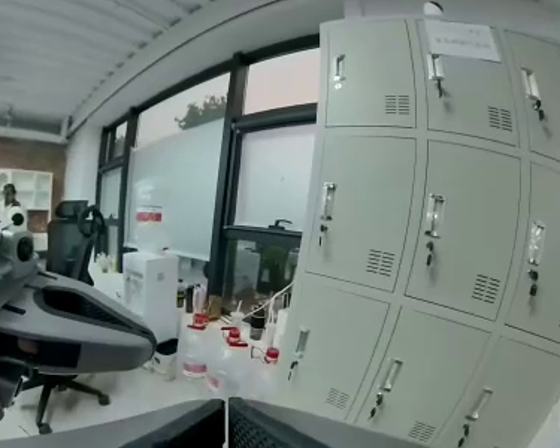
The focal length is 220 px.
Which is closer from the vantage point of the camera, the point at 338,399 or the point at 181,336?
the point at 338,399

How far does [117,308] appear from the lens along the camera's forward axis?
0.452ft

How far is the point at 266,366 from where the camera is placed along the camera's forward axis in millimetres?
948

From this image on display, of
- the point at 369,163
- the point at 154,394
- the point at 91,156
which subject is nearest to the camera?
the point at 369,163

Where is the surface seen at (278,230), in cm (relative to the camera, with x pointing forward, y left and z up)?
(158.8, 0.8, -4.4)

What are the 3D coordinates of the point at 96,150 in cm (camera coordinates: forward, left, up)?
(307.8, 290.0, 144.2)

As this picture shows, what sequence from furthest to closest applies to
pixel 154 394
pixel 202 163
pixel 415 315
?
pixel 202 163 → pixel 154 394 → pixel 415 315

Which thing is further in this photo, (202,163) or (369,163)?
(202,163)

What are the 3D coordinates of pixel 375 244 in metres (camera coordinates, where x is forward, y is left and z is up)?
(0.645, -0.270, -0.047)

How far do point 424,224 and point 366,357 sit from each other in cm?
40.8

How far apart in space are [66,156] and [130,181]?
2277mm

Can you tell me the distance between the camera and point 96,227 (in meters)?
1.009

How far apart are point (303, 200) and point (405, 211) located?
37.92 inches

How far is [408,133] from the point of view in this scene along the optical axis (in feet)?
2.095

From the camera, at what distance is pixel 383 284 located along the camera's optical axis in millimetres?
620

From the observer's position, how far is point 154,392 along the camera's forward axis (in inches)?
40.03

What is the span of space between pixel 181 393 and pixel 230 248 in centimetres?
118.0

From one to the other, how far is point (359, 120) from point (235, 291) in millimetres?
1513

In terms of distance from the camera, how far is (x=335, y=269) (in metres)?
0.684

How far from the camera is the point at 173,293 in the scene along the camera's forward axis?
1471mm

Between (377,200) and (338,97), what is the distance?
353mm

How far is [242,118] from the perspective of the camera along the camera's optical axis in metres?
1.804

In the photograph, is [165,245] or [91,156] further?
[91,156]
